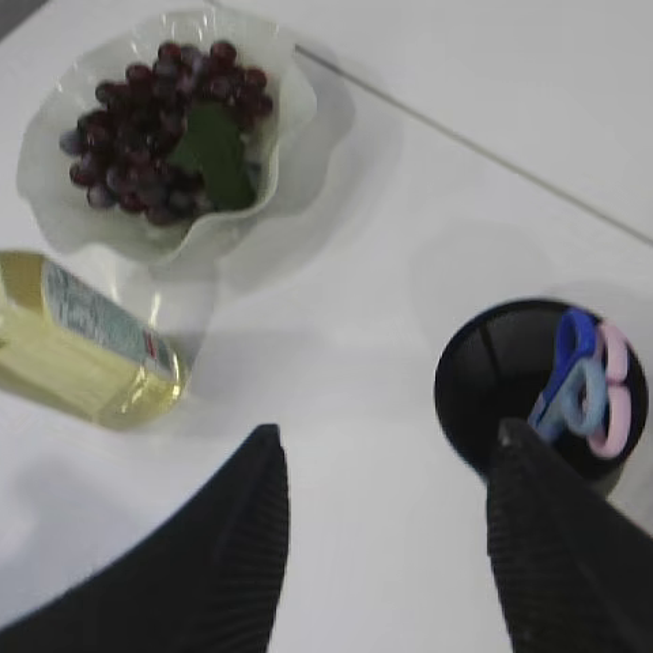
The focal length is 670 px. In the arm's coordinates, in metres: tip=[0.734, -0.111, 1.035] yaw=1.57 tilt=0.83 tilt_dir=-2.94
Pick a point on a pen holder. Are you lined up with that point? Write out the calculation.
Pen holder: at (494, 366)
Going straight down, the gripper lands at: (480, 522)
Error right in the picture ≈ 0.014 m
Error up in the picture ≈ 0.072 m
Picture right, in the arm's axes = (cos(yaw), sin(yaw)) = (cos(1.57), sin(1.57)) = (0.001, 1.000)
Picture up, in the arm's axes = (-sin(yaw), cos(yaw)) = (-1.000, 0.001)
Move = error right × picture right + error up × picture up = 0.014 × (0.001, 1.000) + 0.072 × (-1.000, 0.001) = (-0.072, 0.014) m
New position = tip + move = (0.734, -0.111) + (-0.072, 0.014) = (0.662, -0.097) m
Length of the move = √((-0.072)² + 0.014²) = 0.073 m
Lined up (within 0.02 m)? 0.073 ≥ 0.02, so no
